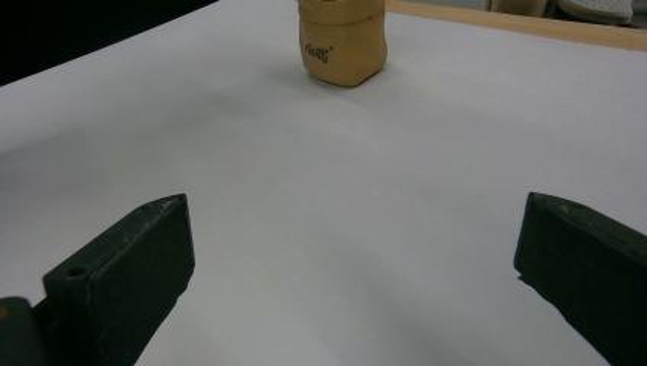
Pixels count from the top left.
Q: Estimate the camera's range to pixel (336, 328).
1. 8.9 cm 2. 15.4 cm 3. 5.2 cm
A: 2
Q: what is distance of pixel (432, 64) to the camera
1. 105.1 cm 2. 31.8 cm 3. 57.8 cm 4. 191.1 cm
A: 2
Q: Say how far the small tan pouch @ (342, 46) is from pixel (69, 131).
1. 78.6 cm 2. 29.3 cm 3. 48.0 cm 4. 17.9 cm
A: 2
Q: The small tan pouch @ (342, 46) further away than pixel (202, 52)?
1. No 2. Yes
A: 1
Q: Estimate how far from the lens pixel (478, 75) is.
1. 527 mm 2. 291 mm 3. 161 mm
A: 2
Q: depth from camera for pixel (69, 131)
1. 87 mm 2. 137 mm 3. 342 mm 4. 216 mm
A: 3
